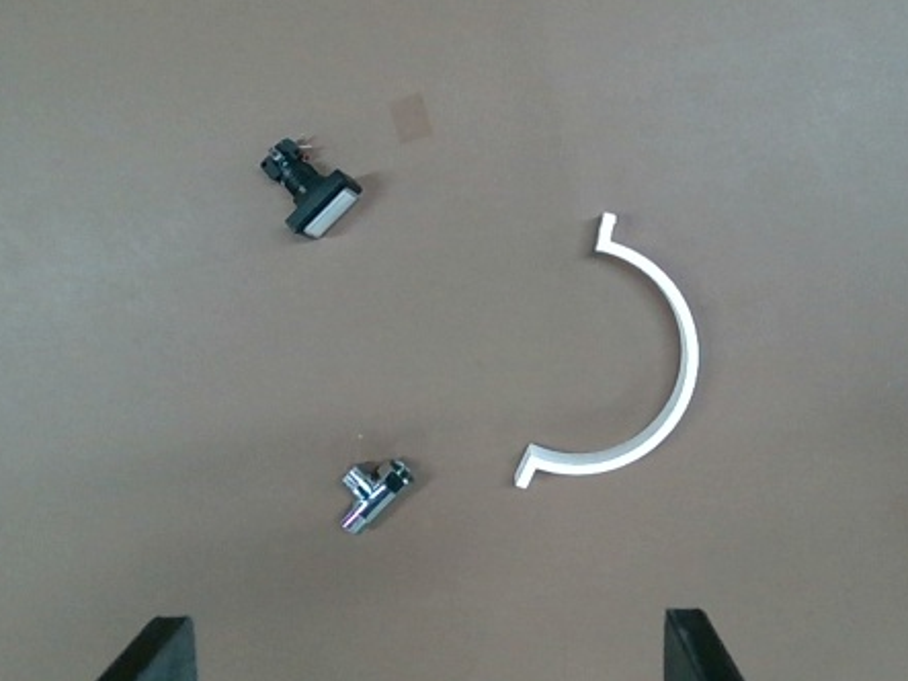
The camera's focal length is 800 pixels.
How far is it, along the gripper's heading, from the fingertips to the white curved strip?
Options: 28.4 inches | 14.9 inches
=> 14.9 inches
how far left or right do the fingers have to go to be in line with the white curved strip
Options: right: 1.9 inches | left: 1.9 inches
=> right: 1.9 inches
